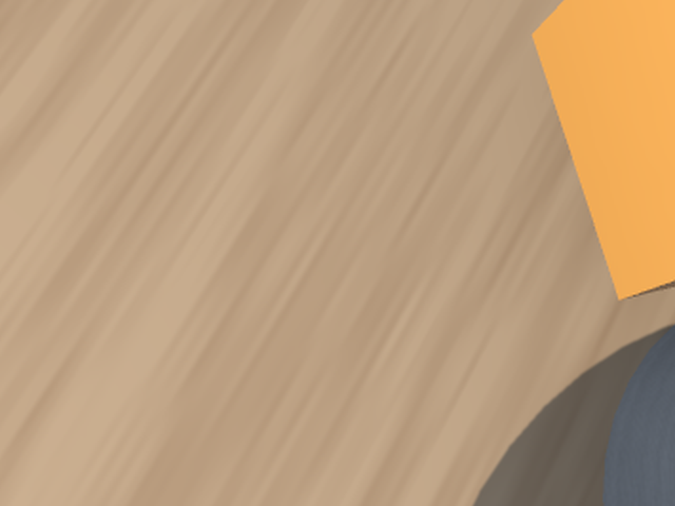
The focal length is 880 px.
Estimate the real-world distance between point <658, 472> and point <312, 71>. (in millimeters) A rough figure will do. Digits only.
64
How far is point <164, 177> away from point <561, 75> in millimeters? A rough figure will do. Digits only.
54
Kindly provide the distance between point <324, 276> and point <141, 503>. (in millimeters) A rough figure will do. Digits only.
35
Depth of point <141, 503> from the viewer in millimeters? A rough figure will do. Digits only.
98
